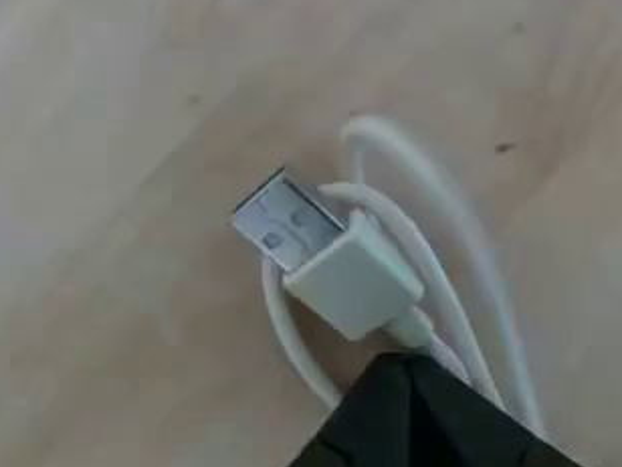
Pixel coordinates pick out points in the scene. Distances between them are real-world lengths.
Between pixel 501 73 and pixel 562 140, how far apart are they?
0.014 m

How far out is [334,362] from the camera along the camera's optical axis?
0.345 ft

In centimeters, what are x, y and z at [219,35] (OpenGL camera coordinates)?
(-1.3, 2.8, -9.6)

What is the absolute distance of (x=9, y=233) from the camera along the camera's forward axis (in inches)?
3.88

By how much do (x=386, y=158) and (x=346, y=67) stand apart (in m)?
0.015

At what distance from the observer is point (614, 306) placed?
106 mm

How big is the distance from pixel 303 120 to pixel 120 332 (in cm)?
4.3

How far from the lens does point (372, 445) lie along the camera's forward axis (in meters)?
0.072

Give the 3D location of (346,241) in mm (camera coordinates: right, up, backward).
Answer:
(5, -1, -93)

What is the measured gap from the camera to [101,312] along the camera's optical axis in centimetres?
10.1

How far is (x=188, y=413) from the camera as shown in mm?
105

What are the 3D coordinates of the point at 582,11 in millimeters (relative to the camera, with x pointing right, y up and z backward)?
(41, 33, -98)

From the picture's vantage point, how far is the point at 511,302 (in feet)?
0.345

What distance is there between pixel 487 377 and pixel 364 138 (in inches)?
1.72

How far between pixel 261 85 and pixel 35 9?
0.108ft

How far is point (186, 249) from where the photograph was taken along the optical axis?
101 mm

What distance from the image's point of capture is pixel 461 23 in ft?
0.320

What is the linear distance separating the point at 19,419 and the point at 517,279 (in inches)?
3.25
